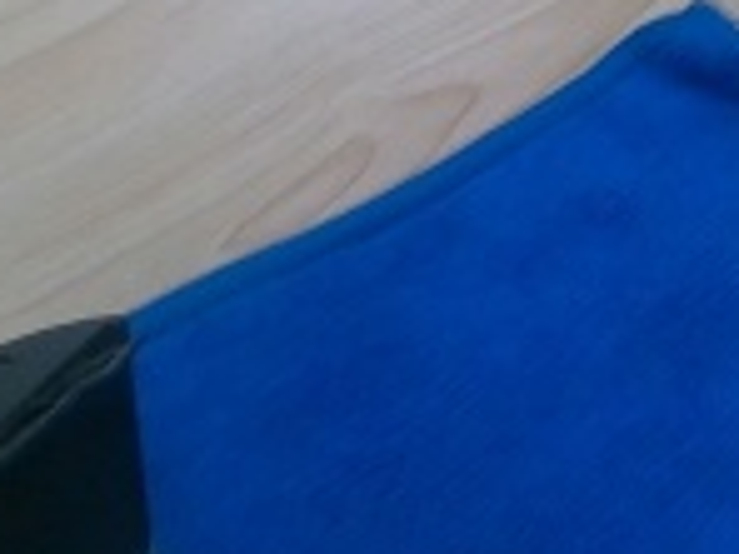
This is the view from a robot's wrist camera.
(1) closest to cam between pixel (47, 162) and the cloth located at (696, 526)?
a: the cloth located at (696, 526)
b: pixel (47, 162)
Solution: a
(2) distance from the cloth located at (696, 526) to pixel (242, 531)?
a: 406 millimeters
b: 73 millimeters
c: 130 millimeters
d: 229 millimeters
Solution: b
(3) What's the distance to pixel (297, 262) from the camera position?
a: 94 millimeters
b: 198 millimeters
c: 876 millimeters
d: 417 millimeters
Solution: b
